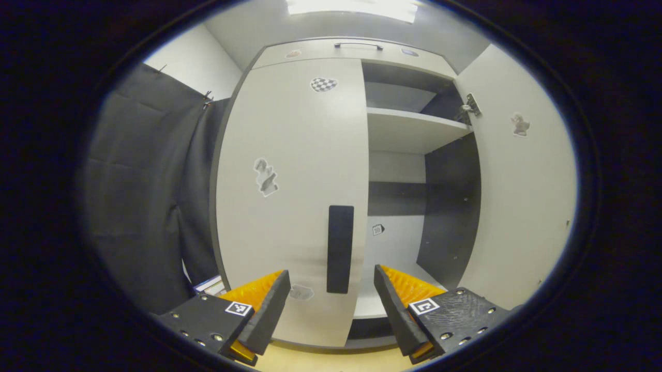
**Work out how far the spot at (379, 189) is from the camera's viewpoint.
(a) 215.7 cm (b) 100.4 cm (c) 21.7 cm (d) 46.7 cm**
d

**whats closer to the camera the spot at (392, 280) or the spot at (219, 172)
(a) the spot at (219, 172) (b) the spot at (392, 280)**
b

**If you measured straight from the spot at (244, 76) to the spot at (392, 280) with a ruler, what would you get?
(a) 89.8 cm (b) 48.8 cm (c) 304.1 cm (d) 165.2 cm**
b

